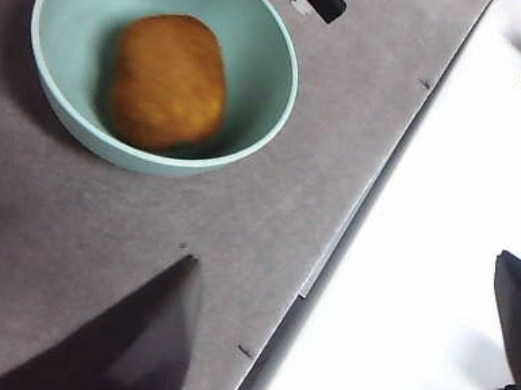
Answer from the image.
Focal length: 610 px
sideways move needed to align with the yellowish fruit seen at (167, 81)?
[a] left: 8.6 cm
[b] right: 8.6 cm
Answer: a
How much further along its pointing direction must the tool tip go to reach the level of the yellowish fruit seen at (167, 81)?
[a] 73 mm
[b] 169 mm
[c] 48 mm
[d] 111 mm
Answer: b
